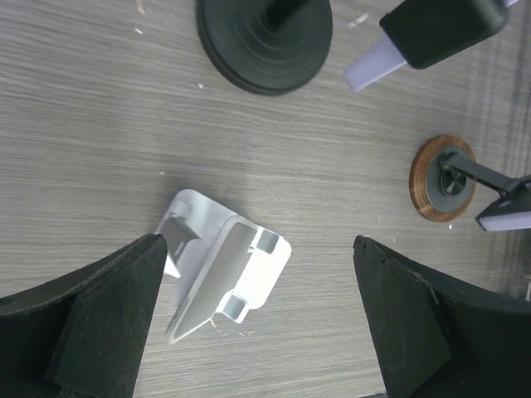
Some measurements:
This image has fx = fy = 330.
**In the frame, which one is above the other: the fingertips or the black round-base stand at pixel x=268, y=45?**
The black round-base stand at pixel x=268, y=45.

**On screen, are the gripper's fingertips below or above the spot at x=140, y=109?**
Below.

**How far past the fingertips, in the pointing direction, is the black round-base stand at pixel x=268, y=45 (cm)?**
17 centimetres.

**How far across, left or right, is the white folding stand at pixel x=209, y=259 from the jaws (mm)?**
21 millimetres to the left.

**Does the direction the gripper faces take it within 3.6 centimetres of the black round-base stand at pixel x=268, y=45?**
Yes.

